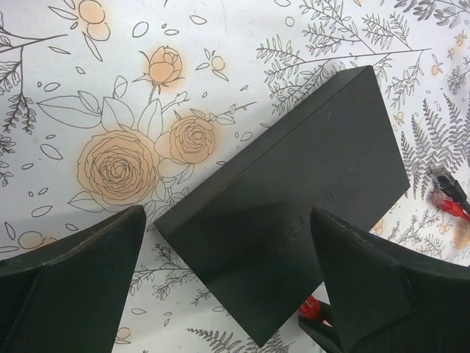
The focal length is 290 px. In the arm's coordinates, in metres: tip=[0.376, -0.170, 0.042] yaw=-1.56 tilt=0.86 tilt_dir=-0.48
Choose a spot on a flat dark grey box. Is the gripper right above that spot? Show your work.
Flat dark grey box: pixel (286, 198)
Going straight down, the gripper lands at: (226, 214)
Error right in the image ~ 0.035 m
Error up in the image ~ 0.005 m
Image right, in the arm's axes = (cos(yaw), sin(yaw)) = (cos(-1.56), sin(-1.56)) = (0.011, -1.000)
Image up, in the arm's axes = (-sin(yaw), cos(yaw)) = (1.000, 0.011)
Move = error right * image right + error up * image up = 0.035 * (0.011, -1.000) + 0.005 * (1.000, 0.011) = (0.005, -0.035) m
Target = tip + move = (0.376, -0.170) + (0.005, -0.035) = (0.381, -0.205) m
Distance to move = sqrt(0.005**2 + (-0.035)**2) = 0.035 m
Lined up (within 0.02 m)? 0.035 >= 0.02, so no
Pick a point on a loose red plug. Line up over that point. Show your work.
Loose red plug: pixel (446, 197)
Going straight down, the gripper lands at: (226, 214)
Error right in the image ~ 0.237 m
Error up in the image ~ -0.016 m (measured parallel to the ground, though from here the point appears above the landing spot)
Image right, in the arm's axes = (cos(yaw), sin(yaw)) = (cos(-1.56), sin(-1.56)) = (0.011, -1.000)
Image up, in the arm's axes = (-sin(yaw), cos(yaw)) = (1.000, 0.011)
Move = error right * image right + error up * image up = 0.237 * (0.011, -1.000) + (-0.016) * (1.000, 0.011) = (-0.013, -0.237) m
Target = tip + move = (0.376, -0.170) + (-0.013, -0.237) = (0.363, -0.407) m
Distance to move = sqrt((-0.013)**2 + (-0.237)**2) = 0.237 m
Lined up before the move (within 0.02 m)? 0.237 >= 0.02, so no
